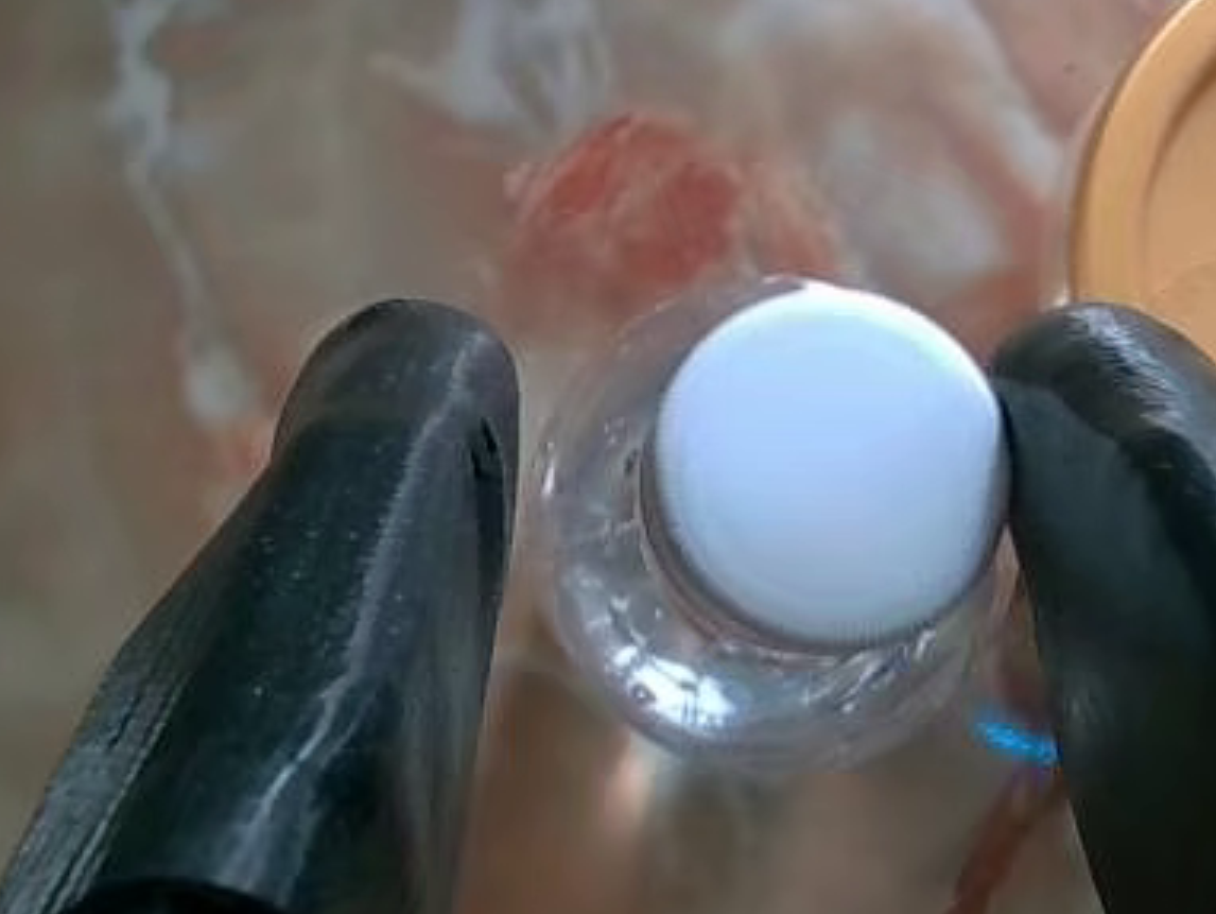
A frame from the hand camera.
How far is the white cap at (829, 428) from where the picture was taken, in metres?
0.096m

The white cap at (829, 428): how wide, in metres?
0.026m

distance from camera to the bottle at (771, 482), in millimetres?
94mm

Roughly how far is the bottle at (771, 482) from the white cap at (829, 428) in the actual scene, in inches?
0.2in

